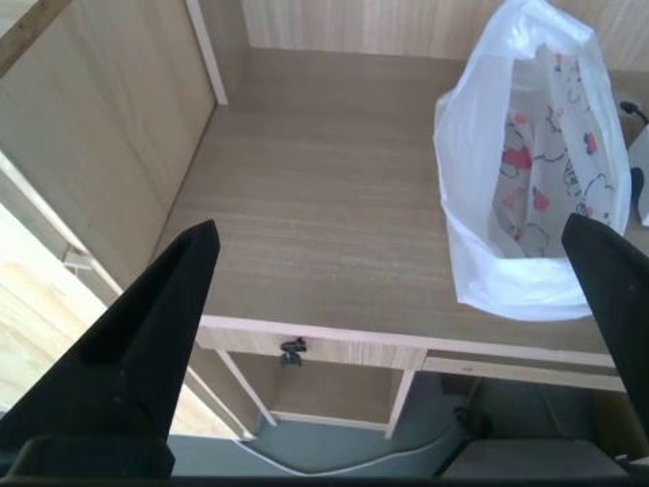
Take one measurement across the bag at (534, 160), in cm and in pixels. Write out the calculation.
True size ≈ 16.6 cm
Endpoints: (438, 172), (624, 149)
Apparent size = √((624 - 438)² + (172 - 149)²) = 187 px
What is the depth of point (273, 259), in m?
0.487
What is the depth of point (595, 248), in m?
0.110
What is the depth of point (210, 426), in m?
0.862
